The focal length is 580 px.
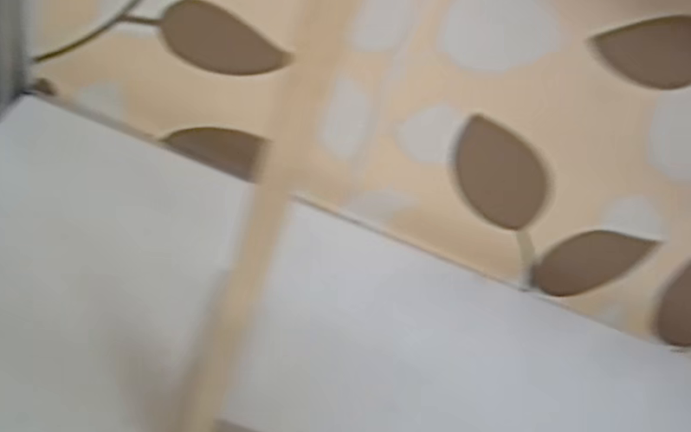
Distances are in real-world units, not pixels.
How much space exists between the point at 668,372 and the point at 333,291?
31.7cm

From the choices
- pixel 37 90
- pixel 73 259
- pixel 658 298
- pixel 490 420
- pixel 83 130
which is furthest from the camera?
pixel 658 298

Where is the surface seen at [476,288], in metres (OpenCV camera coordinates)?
(0.113, 0.063, 0.529)

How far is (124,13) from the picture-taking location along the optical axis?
1.601ft

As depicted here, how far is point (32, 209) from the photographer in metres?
0.410

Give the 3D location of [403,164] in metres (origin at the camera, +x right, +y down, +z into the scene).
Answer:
(0.047, -0.040, 0.522)

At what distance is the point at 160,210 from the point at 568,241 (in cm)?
35.6

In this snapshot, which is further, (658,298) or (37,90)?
(658,298)

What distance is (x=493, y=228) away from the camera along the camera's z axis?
0.543m

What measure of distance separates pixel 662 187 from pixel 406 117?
21.1 cm

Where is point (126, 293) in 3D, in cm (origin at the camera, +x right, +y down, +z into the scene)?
(-15.5, 5.2, 38.9)

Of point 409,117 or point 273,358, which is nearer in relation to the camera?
point 273,358

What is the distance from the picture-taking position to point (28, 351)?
33.4cm

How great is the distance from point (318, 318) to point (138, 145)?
0.215 metres

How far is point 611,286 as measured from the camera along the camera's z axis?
1.852ft

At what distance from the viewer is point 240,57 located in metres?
0.498

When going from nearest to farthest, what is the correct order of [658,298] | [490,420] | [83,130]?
[490,420] < [83,130] < [658,298]

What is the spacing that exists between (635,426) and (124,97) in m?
0.513

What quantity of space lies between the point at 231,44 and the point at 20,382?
30.1 cm

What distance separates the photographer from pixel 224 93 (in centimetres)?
51.7

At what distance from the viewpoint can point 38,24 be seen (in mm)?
499

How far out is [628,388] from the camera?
1.682 feet

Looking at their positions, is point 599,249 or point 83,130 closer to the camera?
point 83,130
